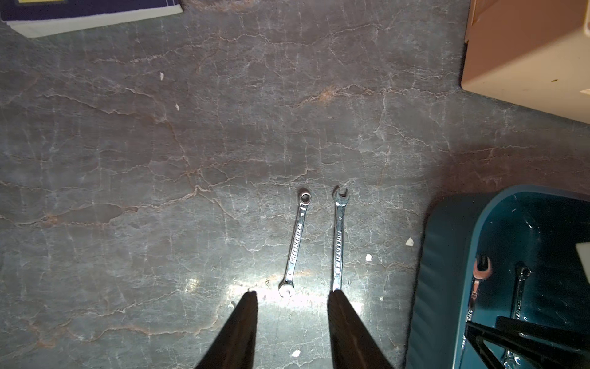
How far does the spot at pixel (497, 42) lie from the point of view of this shot?
A. 15.2 inches B. 7.5 inches
B
How far away does the spot at pixel (518, 77) sit from the point where this was shot?
A. 15.6 inches B. 7.4 inches
B
Find the depth of the spot at pixel (361, 353).
A. 2.4 inches B. 0.7 inches C. 1.6 inches D. 1.0 inches
A
what depth is the spot at pixel (352, 132) at
A. 8.5 inches B. 1.9 inches C. 0.9 inches D. 4.0 inches
A
Give me the range from the camera to the spot at pixel (439, 331).
A. 12.7 inches B. 2.0 inches C. 3.7 inches D. 6.8 inches
D
What's the distance to the spot at pixel (445, 310) from the camera position?
A. 12.3 inches B. 22.5 inches C. 41.0 inches D. 6.8 inches
D
Please report the distance between the lens and the spot at pixel (113, 140).
A. 3.8 inches B. 7.4 inches
B
what's the real distance the spot at pixel (445, 310) to the spot at pixel (361, 353)
A. 12.2 inches B. 6.4 inches
B
